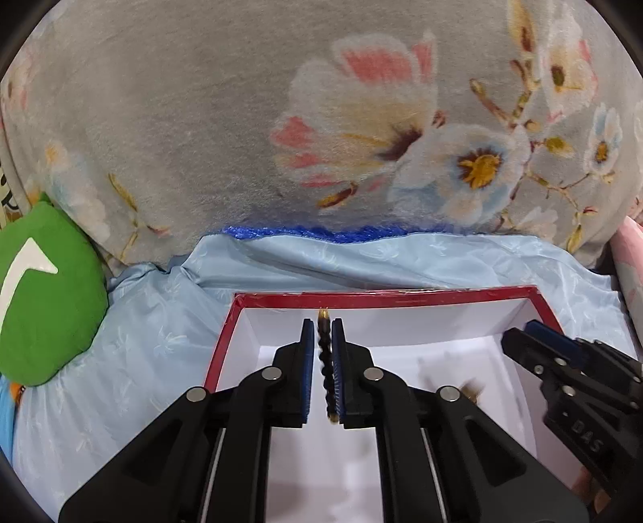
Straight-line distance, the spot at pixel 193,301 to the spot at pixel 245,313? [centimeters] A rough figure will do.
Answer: Around 11 cm
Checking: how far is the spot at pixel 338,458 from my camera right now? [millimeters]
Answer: Around 173 mm
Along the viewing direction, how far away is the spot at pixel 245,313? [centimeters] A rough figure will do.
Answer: Around 23 cm
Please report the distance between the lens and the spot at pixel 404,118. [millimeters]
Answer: Around 217 mm
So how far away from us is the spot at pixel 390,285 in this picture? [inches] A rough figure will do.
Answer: Around 11 in
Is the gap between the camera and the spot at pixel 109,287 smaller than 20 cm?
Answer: No
